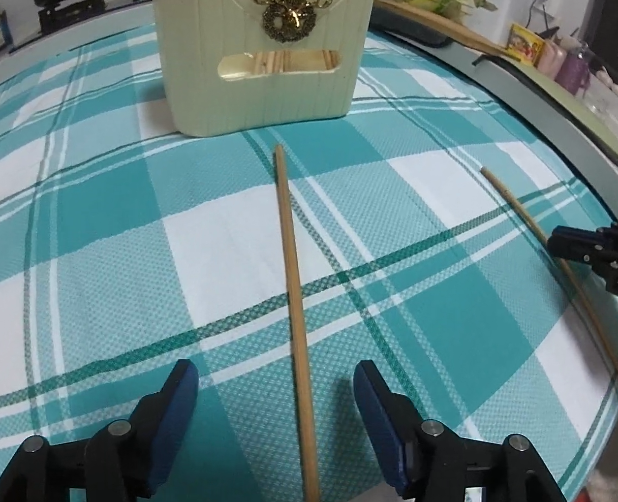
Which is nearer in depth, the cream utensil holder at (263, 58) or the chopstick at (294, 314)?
The chopstick

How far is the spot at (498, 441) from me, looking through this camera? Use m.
0.117 m

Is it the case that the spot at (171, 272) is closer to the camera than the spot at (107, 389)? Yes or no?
No

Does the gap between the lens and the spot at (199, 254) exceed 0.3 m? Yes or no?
No

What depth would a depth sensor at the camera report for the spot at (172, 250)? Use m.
0.158 m

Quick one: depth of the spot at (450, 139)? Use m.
0.280 m

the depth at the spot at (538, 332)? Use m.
0.160 m

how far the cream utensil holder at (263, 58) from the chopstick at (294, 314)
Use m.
0.174 m

